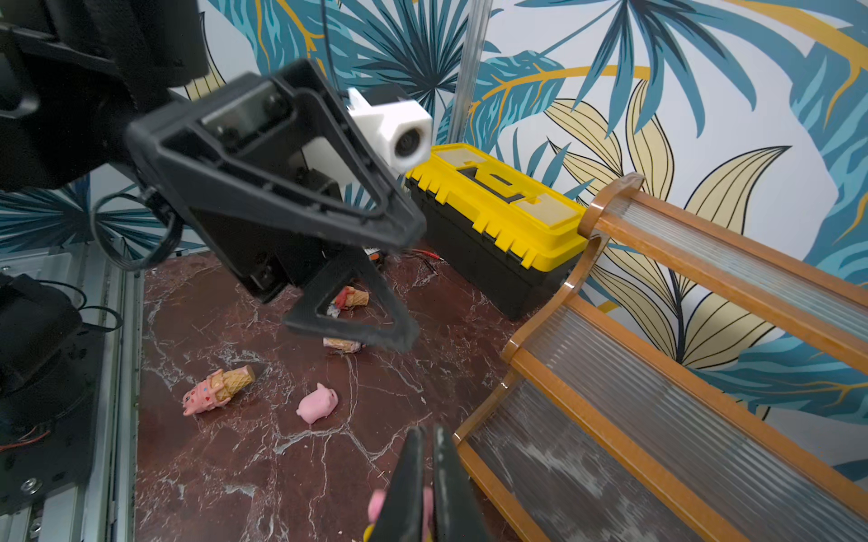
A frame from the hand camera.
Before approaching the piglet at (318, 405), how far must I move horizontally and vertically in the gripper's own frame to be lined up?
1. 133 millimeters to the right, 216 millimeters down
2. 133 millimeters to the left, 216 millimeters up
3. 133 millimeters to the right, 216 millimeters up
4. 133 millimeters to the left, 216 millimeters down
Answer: 4. 133 millimeters to the left, 216 millimeters down
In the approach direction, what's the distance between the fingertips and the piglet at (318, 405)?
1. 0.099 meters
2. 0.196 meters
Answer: 2. 0.196 meters
